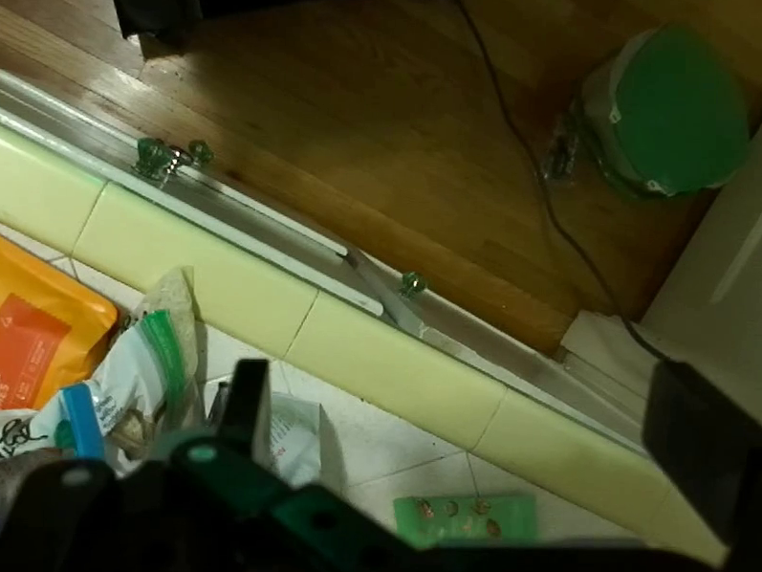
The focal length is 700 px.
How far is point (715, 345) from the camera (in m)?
1.19
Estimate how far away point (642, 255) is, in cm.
146.8
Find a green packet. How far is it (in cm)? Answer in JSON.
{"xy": [466, 518], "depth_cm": 50.7}
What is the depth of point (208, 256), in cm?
45.9
